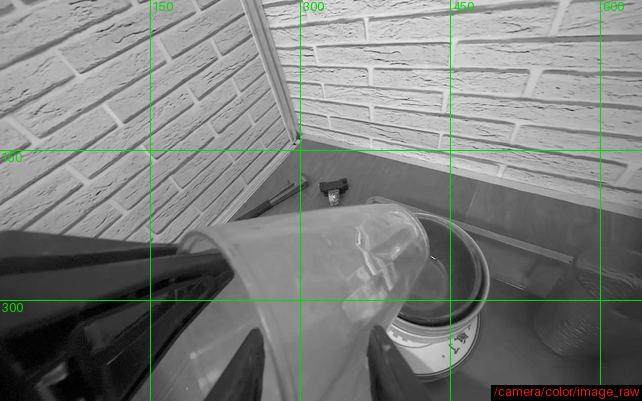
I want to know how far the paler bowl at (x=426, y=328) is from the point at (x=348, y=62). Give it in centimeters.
55

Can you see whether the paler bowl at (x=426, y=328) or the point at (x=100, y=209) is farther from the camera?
point at (x=100, y=209)

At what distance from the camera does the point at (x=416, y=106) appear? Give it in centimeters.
56

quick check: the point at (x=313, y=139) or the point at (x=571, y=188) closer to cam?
point at (x=571, y=188)

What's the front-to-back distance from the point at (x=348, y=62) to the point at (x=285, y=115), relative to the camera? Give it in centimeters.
24

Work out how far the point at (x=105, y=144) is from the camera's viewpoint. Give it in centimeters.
47

